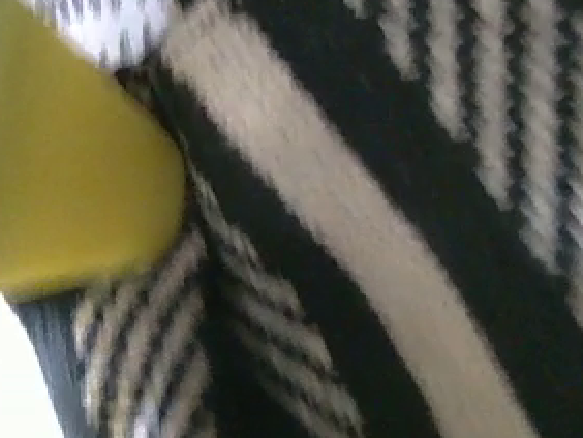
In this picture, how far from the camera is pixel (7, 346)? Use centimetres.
15.5 centimetres
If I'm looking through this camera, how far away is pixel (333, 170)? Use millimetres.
92 millimetres
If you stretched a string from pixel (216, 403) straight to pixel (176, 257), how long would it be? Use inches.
0.8 inches
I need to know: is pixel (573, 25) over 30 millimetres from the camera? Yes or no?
yes
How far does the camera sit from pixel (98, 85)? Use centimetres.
9.2 centimetres
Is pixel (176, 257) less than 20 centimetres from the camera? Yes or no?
yes
